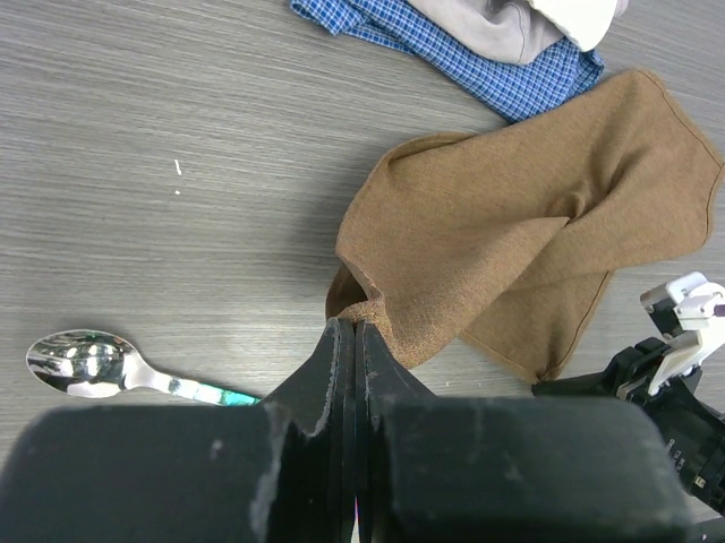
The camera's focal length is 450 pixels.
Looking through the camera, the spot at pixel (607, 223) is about 42.6 centimeters away.
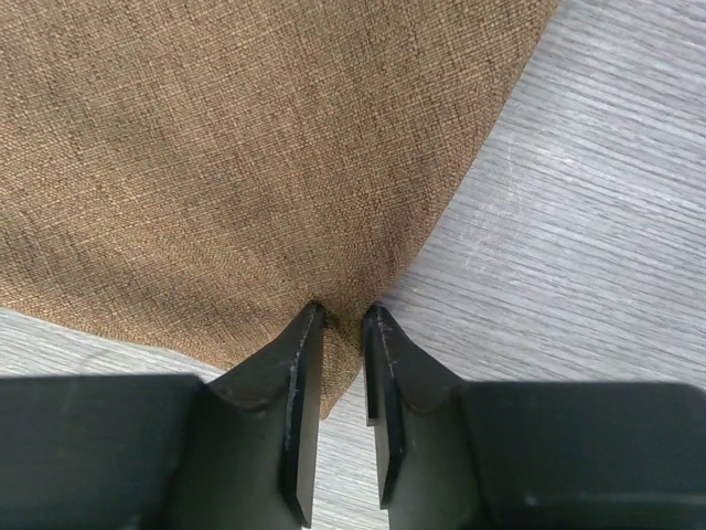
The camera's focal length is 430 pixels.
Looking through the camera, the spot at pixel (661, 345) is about 14.8 centimeters away.
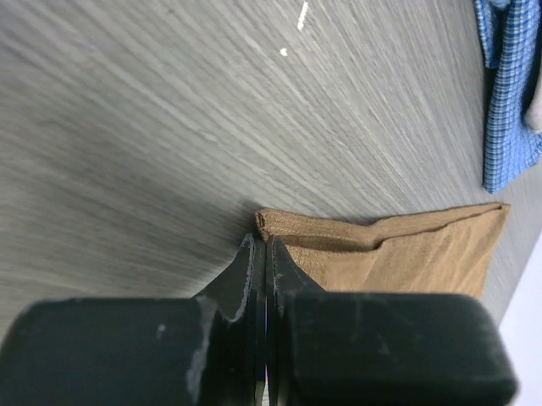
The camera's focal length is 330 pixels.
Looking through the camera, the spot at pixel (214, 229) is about 13.7 centimeters away.
